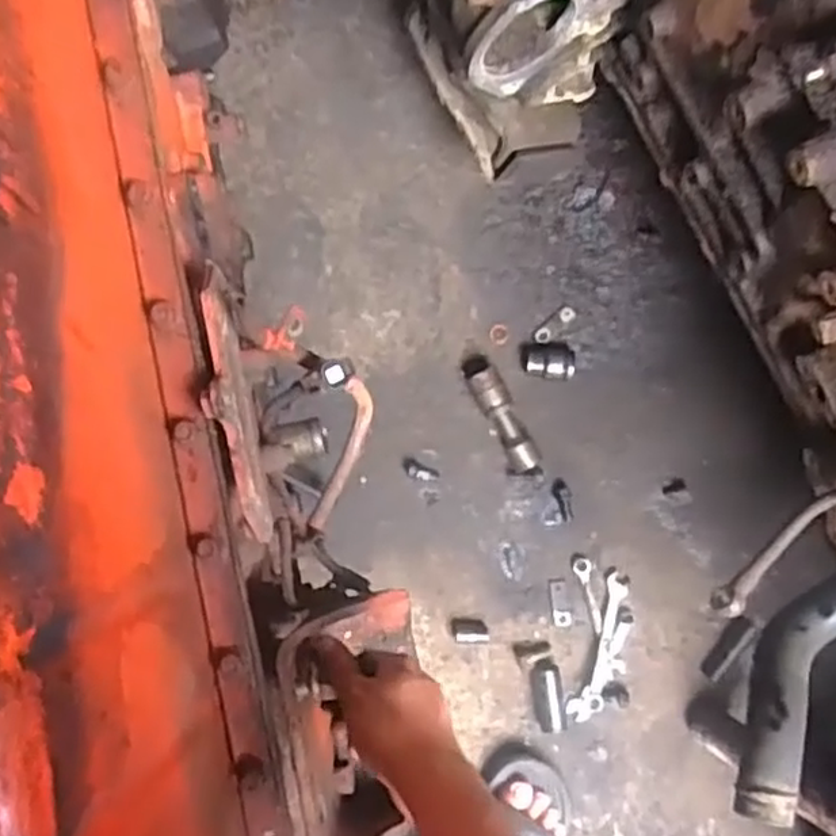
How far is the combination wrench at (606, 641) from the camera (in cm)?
102.6
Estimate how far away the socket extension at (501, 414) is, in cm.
100.8
